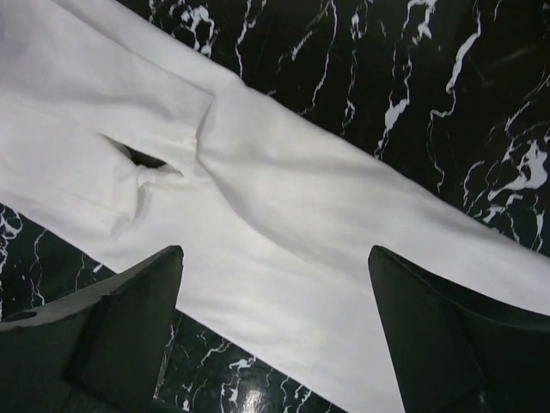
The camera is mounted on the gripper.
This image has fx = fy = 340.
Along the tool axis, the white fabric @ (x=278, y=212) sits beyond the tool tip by 11.6 centimetres.
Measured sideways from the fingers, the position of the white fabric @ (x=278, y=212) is 0.2 centimetres to the right.
